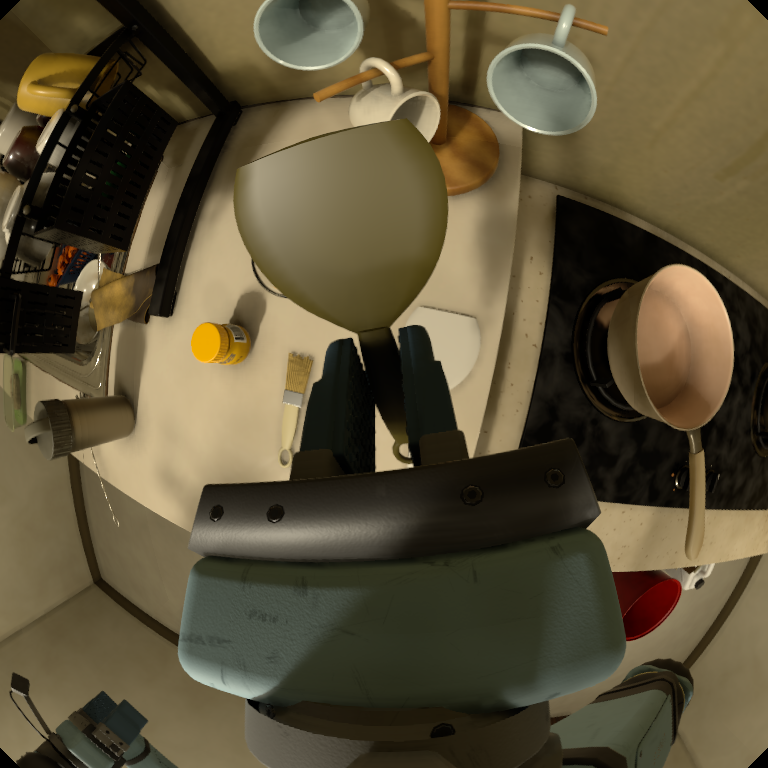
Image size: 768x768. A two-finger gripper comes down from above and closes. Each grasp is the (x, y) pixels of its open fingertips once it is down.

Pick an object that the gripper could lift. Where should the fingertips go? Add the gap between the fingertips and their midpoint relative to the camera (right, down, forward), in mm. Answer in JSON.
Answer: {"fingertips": [[221, 373], [227, 314]], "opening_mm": 62, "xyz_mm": [-166, -42, 302]}

